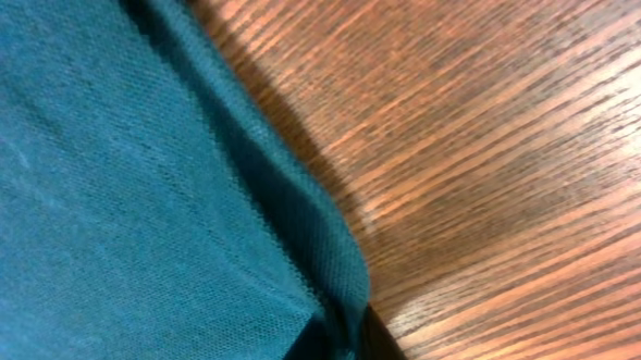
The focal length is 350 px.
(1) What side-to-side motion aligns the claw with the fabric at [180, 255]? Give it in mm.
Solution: left by 42
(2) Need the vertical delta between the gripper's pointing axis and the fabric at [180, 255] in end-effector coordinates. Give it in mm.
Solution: up by 20
